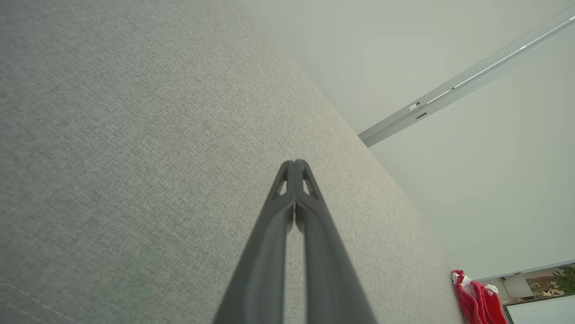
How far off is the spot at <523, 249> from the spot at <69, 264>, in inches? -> 57.8 in
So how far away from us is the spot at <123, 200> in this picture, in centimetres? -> 13.4 cm
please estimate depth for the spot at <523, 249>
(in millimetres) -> 913 mm
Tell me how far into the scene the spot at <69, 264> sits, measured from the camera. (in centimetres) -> 10.9 cm
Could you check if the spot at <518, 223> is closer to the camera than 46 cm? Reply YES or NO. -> NO
